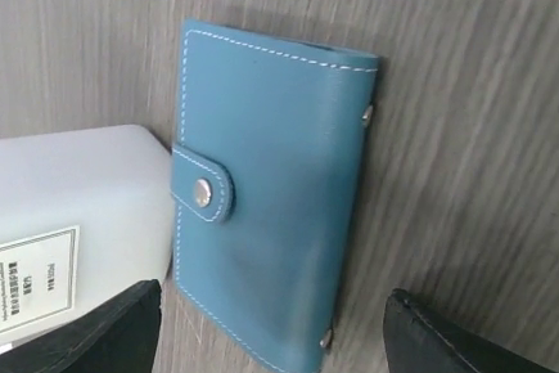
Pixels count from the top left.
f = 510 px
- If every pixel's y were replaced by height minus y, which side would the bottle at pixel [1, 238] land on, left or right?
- Left
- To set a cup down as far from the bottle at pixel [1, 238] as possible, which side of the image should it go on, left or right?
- Right
